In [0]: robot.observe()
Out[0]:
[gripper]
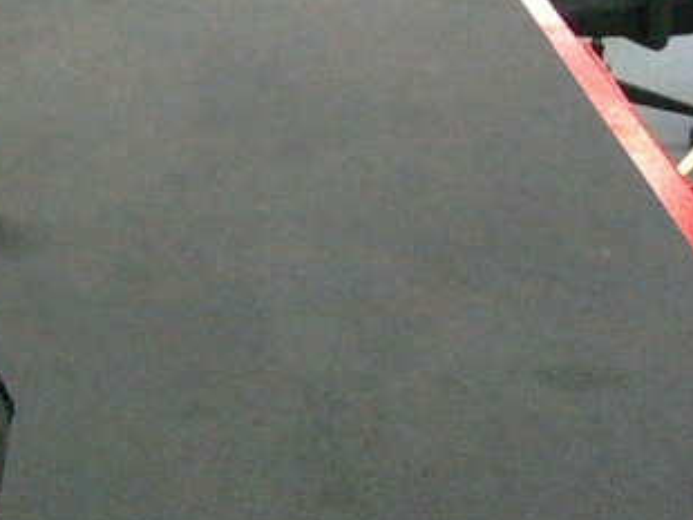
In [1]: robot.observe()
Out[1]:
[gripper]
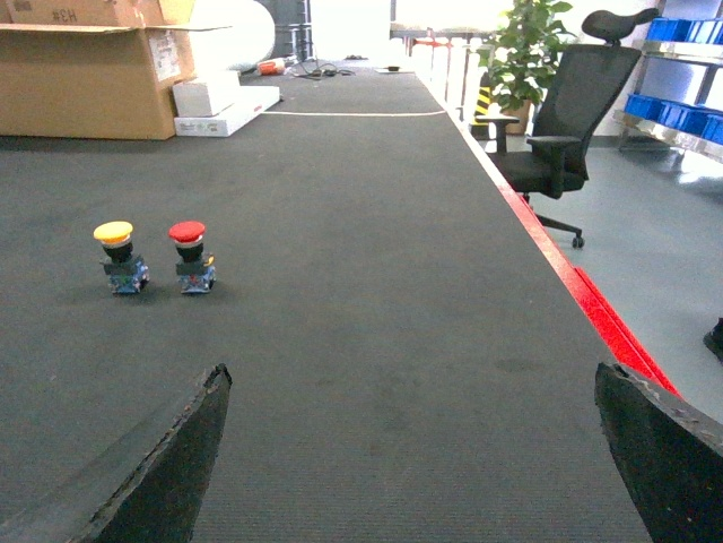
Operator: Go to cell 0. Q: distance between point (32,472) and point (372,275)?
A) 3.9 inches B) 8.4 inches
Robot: B
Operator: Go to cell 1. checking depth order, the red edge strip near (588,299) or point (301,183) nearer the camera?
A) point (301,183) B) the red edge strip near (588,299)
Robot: B
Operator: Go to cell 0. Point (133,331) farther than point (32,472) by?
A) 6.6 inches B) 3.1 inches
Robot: B
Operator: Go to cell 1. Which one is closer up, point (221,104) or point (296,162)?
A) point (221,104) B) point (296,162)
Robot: B
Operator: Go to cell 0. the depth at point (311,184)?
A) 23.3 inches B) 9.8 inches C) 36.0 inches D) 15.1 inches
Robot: A
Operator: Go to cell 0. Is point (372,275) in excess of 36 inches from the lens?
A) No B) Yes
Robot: A
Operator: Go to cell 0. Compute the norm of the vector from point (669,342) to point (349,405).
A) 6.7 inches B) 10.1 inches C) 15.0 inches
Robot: A
